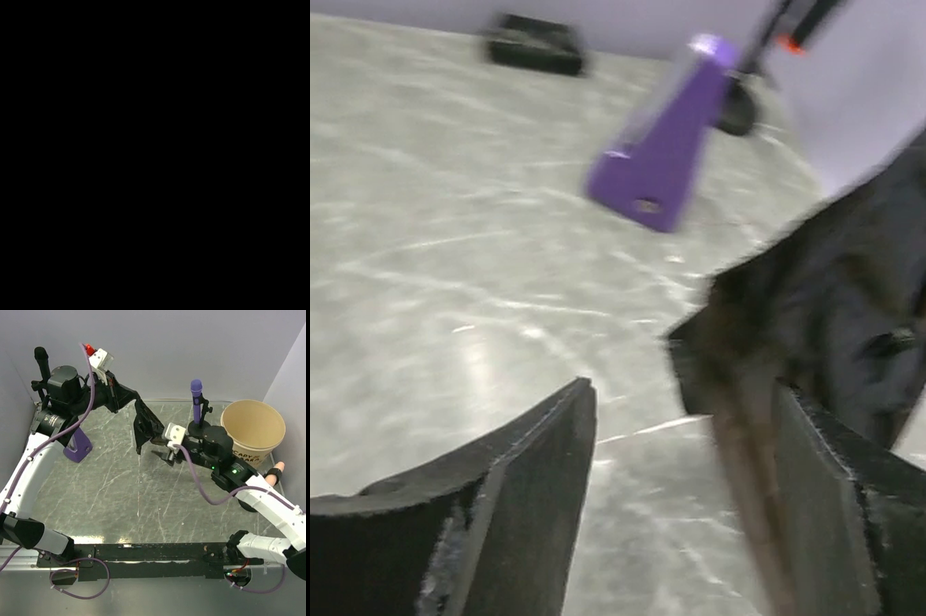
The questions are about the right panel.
1. What distance lies between the bag near (896, 261) and the tips of the gripper (millimetres)? Roughly is fine.
The gap between the jaw tips and the bag near (896, 261) is about 76 mm.
